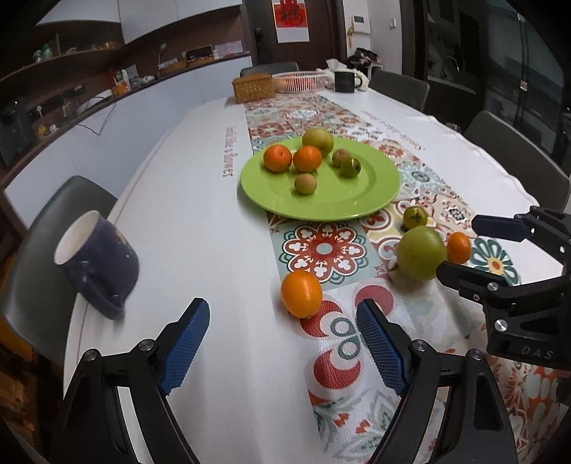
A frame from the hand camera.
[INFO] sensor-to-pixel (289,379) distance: 0.141 meters
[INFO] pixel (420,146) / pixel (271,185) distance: 0.337 meters
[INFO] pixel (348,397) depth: 0.125 meters
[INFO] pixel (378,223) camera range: 0.233 meters
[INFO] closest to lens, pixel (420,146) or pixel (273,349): Pixel (273,349)
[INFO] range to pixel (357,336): 0.157 meters
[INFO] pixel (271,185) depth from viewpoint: 0.284 meters
